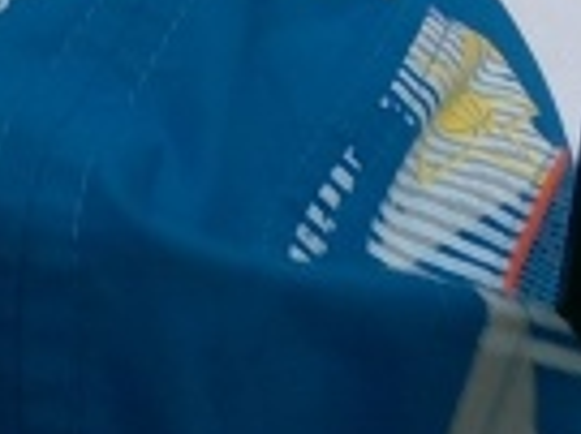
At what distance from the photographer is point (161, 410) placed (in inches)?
3.56

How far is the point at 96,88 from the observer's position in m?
0.102

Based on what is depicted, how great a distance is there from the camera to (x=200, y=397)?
91mm

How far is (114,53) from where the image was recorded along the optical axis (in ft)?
0.355

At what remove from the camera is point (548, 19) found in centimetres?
27.7

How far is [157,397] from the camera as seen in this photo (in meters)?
0.090

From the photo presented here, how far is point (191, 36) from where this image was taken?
4.58 inches

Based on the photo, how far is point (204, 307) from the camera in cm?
8.9
